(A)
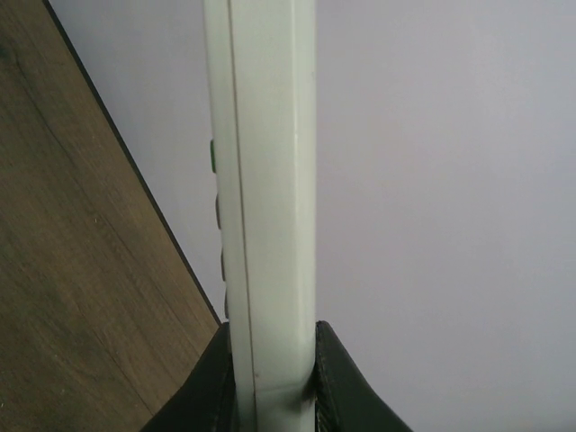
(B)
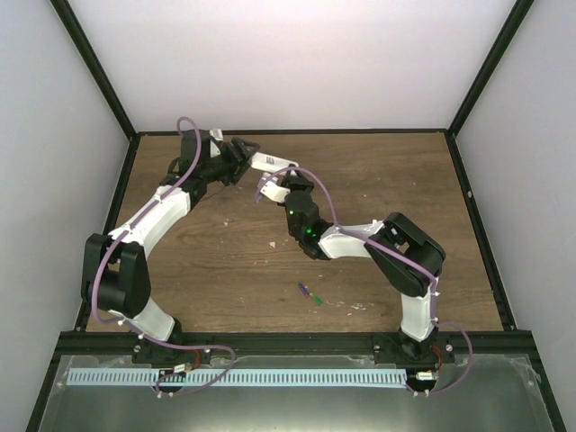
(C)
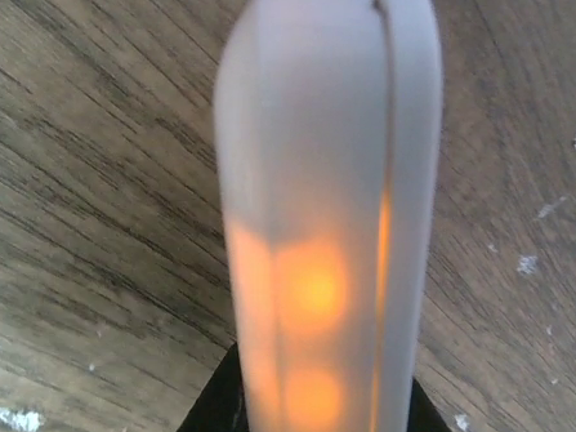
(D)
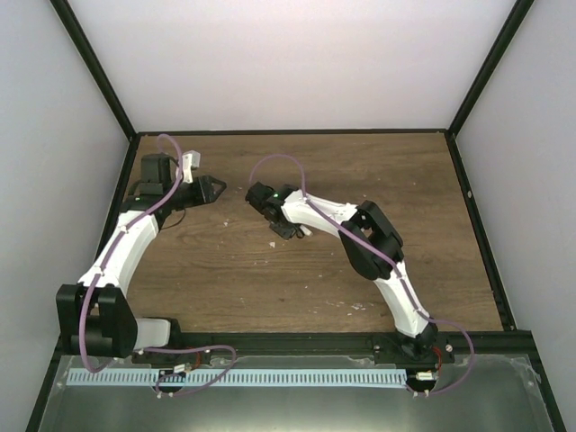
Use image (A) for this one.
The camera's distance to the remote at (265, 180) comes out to 5.0 centimeters.
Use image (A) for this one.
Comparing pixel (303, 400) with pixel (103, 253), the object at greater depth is pixel (103, 253).
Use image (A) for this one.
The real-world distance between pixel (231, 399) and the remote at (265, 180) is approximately 4.3 centimeters.
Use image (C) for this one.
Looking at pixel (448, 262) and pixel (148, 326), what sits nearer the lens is pixel (148, 326).
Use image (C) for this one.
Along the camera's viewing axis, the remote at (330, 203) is 4.5 centimeters out.
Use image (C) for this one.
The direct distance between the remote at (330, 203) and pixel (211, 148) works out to 5.9 centimeters.
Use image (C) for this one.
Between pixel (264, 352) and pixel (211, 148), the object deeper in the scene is pixel (211, 148).
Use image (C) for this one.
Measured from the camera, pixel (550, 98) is 13.1 centimeters away.
